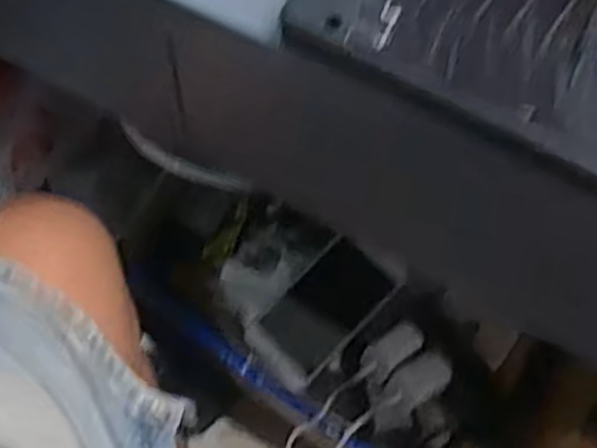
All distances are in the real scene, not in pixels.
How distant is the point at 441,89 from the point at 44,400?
30.4 cm

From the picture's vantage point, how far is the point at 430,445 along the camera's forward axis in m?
0.76

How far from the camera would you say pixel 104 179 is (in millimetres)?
911

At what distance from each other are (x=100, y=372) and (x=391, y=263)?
0.35m

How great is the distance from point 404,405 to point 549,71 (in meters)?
0.48

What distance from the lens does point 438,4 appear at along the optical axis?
0.30m

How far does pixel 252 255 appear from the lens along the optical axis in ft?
2.69

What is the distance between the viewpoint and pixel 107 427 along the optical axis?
486 mm

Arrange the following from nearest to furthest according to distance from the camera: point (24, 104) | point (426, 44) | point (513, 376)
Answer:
point (426, 44) < point (513, 376) < point (24, 104)

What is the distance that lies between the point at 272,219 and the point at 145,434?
0.35 meters

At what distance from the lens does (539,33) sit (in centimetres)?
30.0

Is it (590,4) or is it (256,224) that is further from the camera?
(256,224)

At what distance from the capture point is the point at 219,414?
0.95m

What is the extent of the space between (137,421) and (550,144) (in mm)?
324

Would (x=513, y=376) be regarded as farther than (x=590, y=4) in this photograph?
Yes

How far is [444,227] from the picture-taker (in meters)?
0.76

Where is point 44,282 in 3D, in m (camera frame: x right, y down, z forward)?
(-0.154, 0.036, 0.483)

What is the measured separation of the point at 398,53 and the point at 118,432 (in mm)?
307

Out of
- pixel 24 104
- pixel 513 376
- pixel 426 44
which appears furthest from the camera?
pixel 24 104

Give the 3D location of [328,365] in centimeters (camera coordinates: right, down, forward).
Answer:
(2.5, 13.1, 79.0)

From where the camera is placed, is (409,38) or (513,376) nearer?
(409,38)

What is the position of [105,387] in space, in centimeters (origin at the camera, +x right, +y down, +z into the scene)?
(-11.7, 9.8, 49.3)

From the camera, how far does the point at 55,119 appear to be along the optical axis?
902mm
